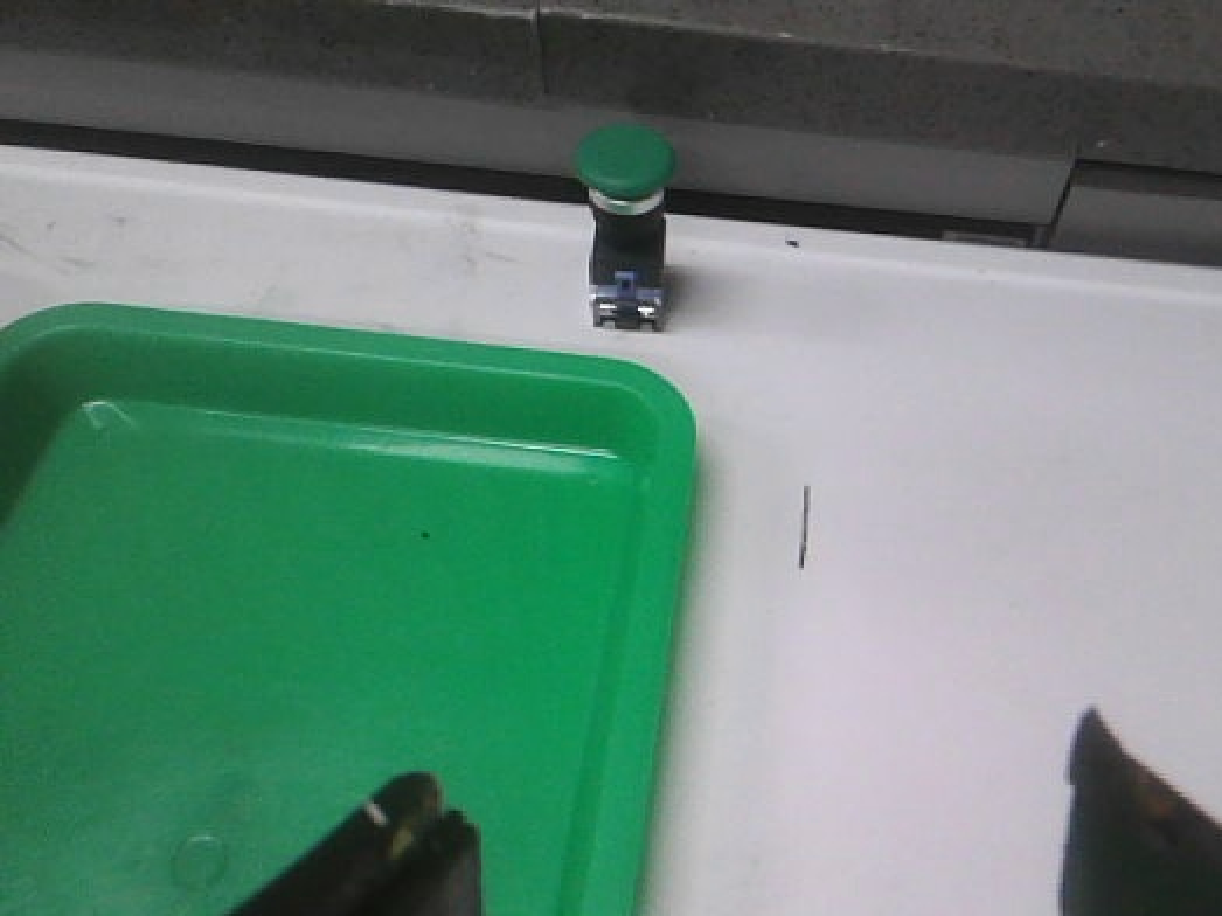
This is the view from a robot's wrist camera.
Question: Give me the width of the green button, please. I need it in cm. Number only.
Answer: 3.7

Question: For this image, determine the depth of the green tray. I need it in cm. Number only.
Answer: 40.6

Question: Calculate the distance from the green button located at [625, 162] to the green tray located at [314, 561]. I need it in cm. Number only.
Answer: 18.5

